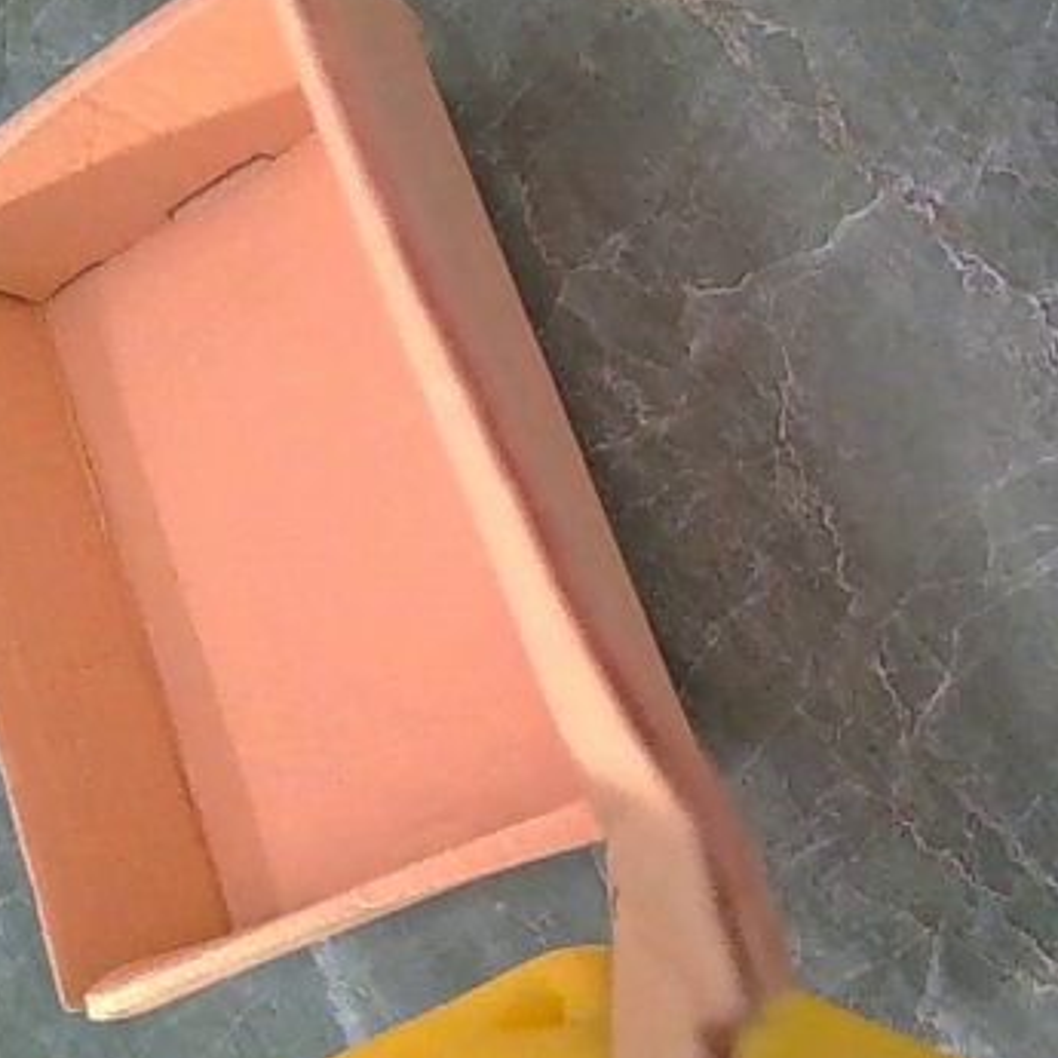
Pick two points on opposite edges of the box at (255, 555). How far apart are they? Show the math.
Real size ≈ 14.9 cm
Opposite edges: (68, 78), (393, 905)
Apparent size = √((393 - 68)² + (905 - 78)²) = 889 px
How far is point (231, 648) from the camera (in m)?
0.23
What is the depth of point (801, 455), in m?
0.22
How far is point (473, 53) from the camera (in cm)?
23.5
